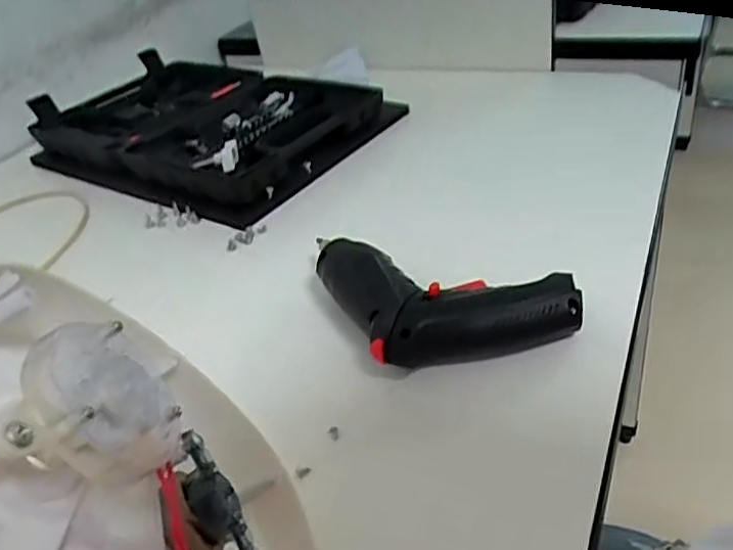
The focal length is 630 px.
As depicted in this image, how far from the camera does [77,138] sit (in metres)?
0.67

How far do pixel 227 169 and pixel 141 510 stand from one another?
0.38m

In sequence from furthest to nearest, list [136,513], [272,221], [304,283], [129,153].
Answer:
1. [129,153]
2. [272,221]
3. [304,283]
4. [136,513]

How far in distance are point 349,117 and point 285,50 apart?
26.5 centimetres

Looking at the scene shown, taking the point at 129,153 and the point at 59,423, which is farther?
the point at 129,153

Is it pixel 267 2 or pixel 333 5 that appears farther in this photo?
pixel 267 2

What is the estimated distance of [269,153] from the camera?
0.56 m

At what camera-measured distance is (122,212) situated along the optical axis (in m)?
0.59

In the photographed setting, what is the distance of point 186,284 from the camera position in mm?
484

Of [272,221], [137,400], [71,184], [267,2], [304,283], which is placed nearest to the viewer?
[137,400]

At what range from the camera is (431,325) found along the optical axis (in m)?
0.34

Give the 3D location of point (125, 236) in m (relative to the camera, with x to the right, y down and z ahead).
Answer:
(-0.208, -0.033, 0.559)

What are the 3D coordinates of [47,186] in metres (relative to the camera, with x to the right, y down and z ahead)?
(-0.328, -0.091, 0.674)

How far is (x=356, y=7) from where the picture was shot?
0.69 meters

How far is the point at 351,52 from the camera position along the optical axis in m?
0.77

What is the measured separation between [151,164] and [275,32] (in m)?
0.36

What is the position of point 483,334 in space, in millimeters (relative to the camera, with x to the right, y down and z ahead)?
(66, 34, 350)

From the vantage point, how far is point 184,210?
0.56 metres

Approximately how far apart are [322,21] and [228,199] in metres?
0.34

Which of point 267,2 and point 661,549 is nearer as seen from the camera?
point 661,549

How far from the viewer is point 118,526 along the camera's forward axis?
0.709ft

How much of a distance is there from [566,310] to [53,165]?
58.1 centimetres

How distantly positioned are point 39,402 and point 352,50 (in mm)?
664
